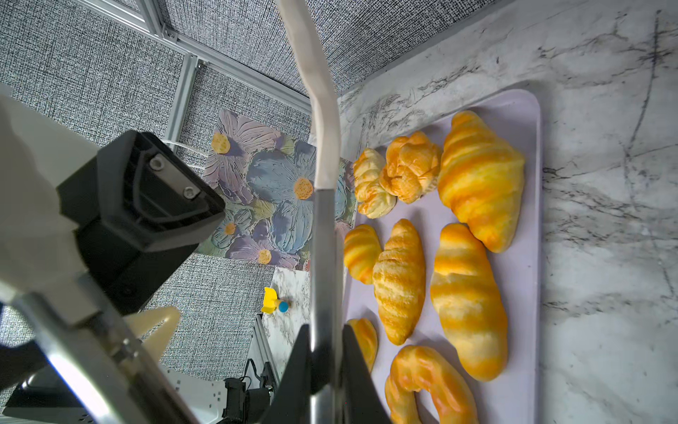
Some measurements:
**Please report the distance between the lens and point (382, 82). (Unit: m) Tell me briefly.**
In this image, the depth of point (382, 82) is roughly 0.479m.

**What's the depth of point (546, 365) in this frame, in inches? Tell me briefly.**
From where the picture was taken, point (546, 365) is about 7.2in away.

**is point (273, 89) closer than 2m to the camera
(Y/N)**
Y

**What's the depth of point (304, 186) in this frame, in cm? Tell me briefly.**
The z-distance from the camera to point (304, 186) is 41.4cm.

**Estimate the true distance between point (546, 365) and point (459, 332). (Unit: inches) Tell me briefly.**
Between point (546, 365) and point (459, 332), the distance is 2.4in.

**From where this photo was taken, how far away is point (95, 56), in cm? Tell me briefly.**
Point (95, 56) sits 61.1cm from the camera.

